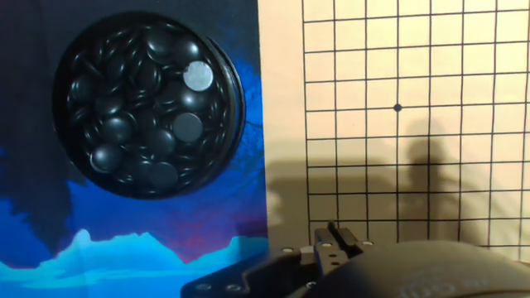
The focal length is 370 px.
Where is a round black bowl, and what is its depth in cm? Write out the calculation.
Position in the image: (147, 104)
Edges: (57, 72), (237, 144)
Size in pixels = sqrt((237 - 57)^2 + (144 - 72)^2) = 194 px
Physical size ≈ 13.6 cm
Depth = focal length * physical size / size in pixels = 370 * 13.6 / 194 = 25.9 cm
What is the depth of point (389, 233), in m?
0.306
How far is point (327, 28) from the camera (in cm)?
28.8
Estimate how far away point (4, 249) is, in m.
0.339
